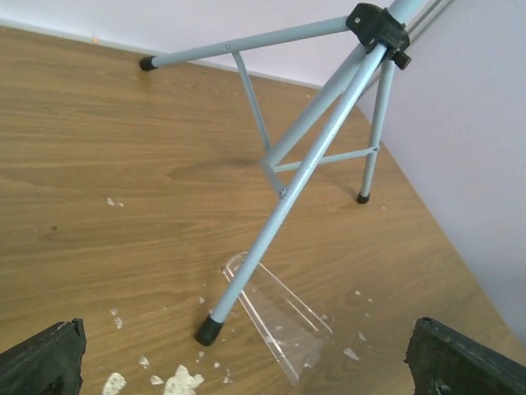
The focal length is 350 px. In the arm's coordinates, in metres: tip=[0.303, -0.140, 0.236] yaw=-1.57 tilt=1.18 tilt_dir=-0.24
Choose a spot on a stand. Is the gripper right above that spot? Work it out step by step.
Stand: at (377, 27)
Where the gripper would land: below the image
Error right in the image: about 0.120 m
Error up in the image: about 0.280 m
Image right, in the arm's axes = (cos(yaw), sin(yaw)) = (cos(-1.57), sin(-1.57)) = (0.001, -1.000)
Image up, in the arm's axes = (-sin(yaw), cos(yaw)) = (1.000, 0.001)
Move = error right * image right + error up * image up = 0.120 * (0.001, -1.000) + 0.280 * (1.000, 0.001) = (0.280, -0.120) m
Target = tip + move = (0.303, -0.140) + (0.280, -0.120) = (0.583, -0.260) m
Length of the move = sqrt(0.280^2 + (-0.120)^2) = 0.305 m
Lined up (within 0.02 m)? 0.305 >= 0.02, so no
